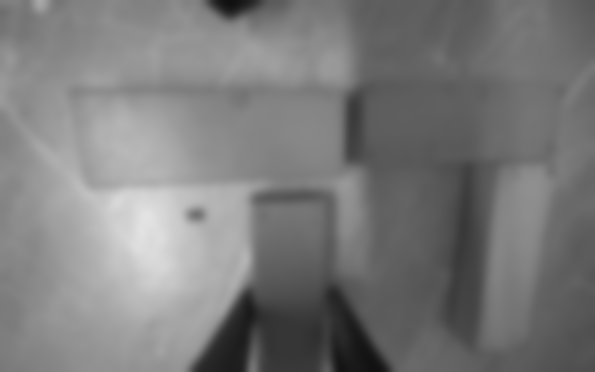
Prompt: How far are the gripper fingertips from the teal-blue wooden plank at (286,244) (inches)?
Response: The separation between the fingertips and the teal-blue wooden plank at (286,244) measures 1.3 inches.

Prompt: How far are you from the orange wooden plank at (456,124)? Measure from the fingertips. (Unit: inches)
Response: Straight-line range from the fingertips to the orange wooden plank at (456,124): 3.8 inches.

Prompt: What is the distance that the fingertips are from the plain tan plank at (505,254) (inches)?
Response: The plain tan plank at (505,254) sits 3.9 inches from the gripper's fingertips.

